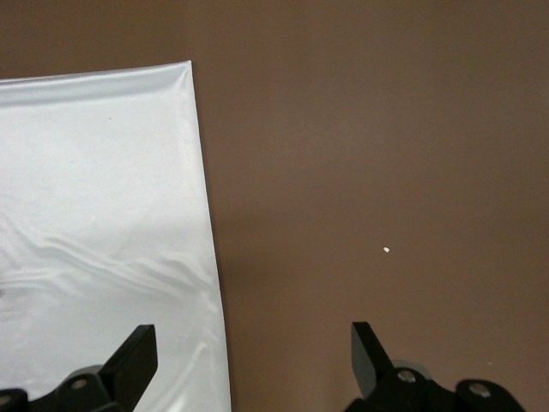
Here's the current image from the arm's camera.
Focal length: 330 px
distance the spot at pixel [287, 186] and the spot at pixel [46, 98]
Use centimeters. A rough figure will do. About 43 cm apart.
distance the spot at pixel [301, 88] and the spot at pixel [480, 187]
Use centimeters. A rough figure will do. About 36 cm apart.
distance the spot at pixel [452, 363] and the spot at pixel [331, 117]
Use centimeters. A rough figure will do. About 50 cm apart.
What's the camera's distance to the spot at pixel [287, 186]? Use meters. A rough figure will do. Close to 0.57 m.
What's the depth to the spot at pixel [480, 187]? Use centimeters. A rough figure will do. 58 cm or so.
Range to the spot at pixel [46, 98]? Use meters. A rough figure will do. Roughly 0.55 m.
